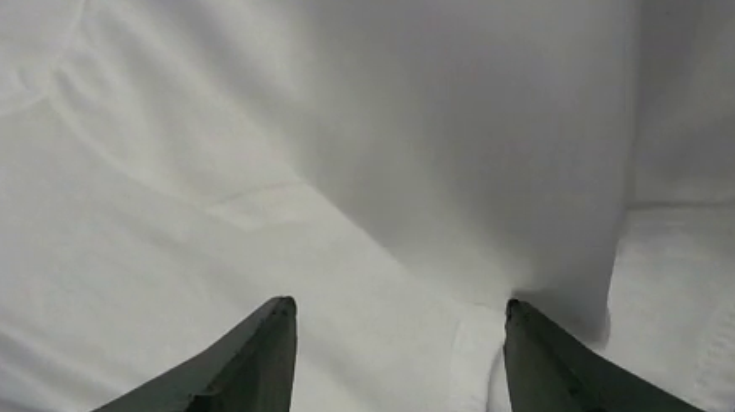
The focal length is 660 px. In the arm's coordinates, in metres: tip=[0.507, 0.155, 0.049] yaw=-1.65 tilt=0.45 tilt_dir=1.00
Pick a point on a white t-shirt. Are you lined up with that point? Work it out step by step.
White t-shirt: at (406, 73)
Going straight down, the gripper lands at: (450, 222)
Error right in the image ≈ -0.011 m
Error up in the image ≈ 0.041 m
Image right, in the arm's axes = (cos(yaw), sin(yaw)) = (cos(-1.65), sin(-1.65)) = (-0.079, -0.997)
Image up, in the arm's axes = (-sin(yaw), cos(yaw)) = (0.997, -0.079)
Move = error right * image right + error up * image up = -0.011 * (-0.079, -0.997) + 0.041 * (0.997, -0.079) = (0.042, 0.008) m
Target = tip + move = (0.507, 0.155) + (0.042, 0.008) = (0.549, 0.163) m
Length of the move = sqrt(0.042^2 + 0.008^2) = 0.043 m
Lined up (within 0.02 m)? 0.043 >= 0.02, so no
